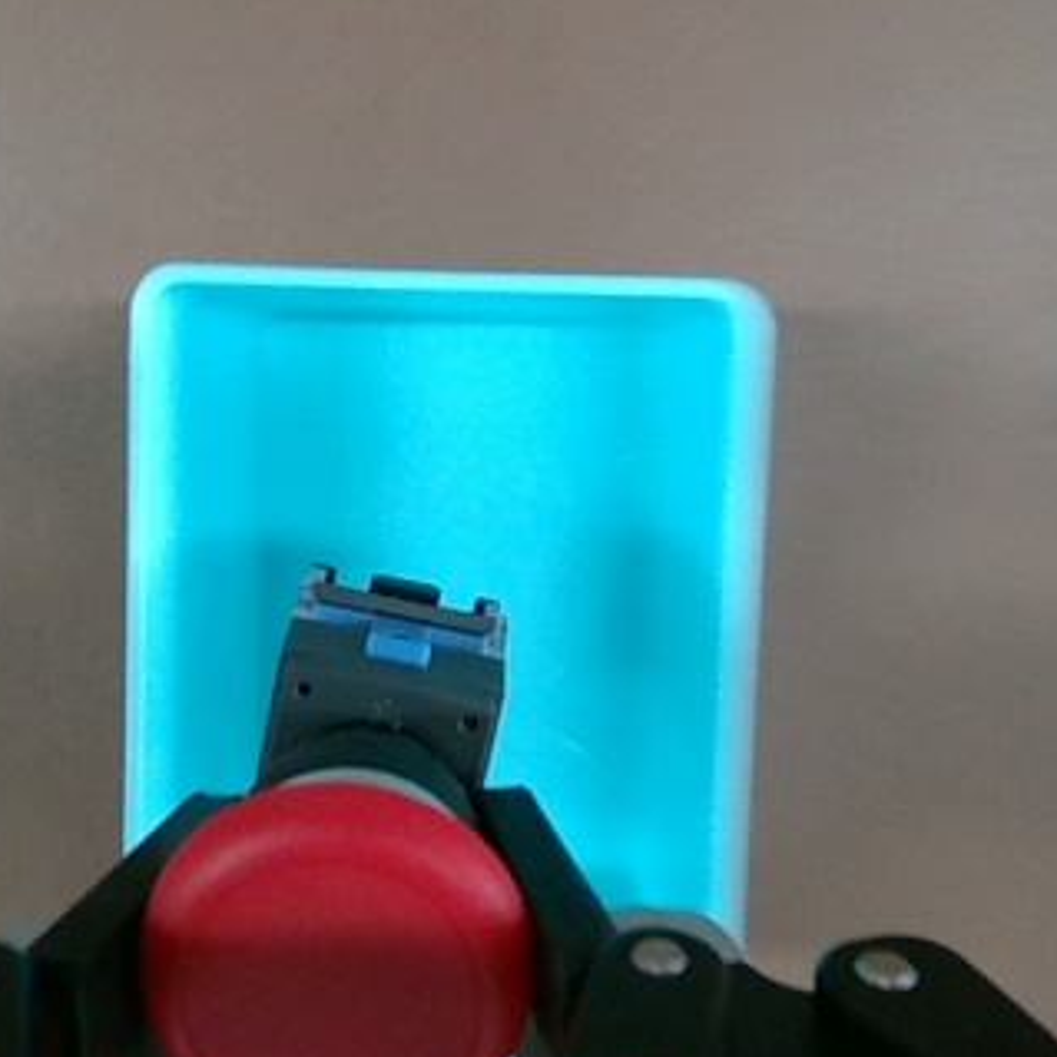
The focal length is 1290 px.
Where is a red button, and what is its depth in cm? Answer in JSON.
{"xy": [339, 936], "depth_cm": 12.0}
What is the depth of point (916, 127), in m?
0.279
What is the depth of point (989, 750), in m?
0.286
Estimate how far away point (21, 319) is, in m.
0.294
